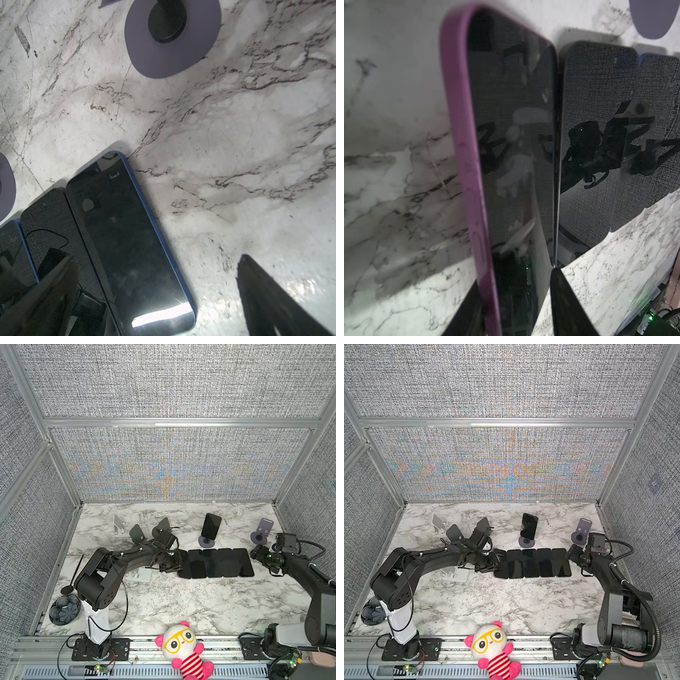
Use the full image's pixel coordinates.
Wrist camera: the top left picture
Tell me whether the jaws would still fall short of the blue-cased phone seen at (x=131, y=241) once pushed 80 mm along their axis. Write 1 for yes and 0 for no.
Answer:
0
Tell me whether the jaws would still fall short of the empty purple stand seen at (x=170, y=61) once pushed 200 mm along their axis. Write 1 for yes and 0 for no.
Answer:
0
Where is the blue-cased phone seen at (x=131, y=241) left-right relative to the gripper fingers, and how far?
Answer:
Left by 17 mm.
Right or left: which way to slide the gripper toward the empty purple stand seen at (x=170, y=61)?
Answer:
Right.
